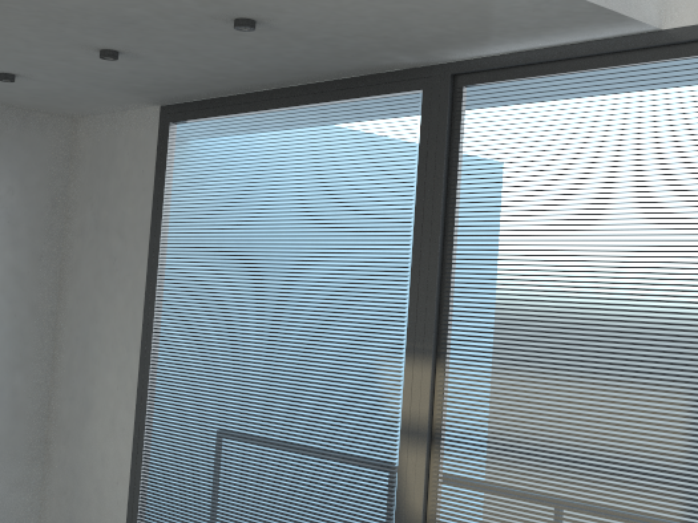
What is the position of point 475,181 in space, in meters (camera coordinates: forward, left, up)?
(4.64, -0.49, 0.32)

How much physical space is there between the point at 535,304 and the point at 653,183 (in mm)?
635

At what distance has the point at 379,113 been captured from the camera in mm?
5037

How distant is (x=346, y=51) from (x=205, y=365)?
187 centimetres

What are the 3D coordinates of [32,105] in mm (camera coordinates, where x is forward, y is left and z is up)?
(6484, 1768, 873)

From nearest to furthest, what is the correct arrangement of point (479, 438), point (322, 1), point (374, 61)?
point (322, 1)
point (479, 438)
point (374, 61)

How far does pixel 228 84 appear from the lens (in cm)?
551

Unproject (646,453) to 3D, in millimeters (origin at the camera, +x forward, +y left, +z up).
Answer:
(4003, -988, -637)

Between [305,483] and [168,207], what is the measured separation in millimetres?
1740

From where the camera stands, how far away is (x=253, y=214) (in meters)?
5.60

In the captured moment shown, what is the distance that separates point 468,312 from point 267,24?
133cm

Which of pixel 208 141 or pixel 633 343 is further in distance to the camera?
pixel 208 141

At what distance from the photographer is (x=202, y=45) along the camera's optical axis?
4727 mm

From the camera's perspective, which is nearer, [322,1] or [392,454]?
[322,1]

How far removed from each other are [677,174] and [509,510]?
137 centimetres

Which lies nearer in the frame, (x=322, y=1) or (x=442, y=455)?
(x=322, y=1)

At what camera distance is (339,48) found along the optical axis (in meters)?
4.63

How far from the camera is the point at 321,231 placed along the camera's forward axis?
5.22 m

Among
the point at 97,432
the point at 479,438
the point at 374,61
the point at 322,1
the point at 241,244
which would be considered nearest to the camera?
the point at 322,1

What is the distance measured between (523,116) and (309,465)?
178 cm

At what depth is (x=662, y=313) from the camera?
4.00 metres

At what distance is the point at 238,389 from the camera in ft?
18.1

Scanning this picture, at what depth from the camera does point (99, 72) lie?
213 inches
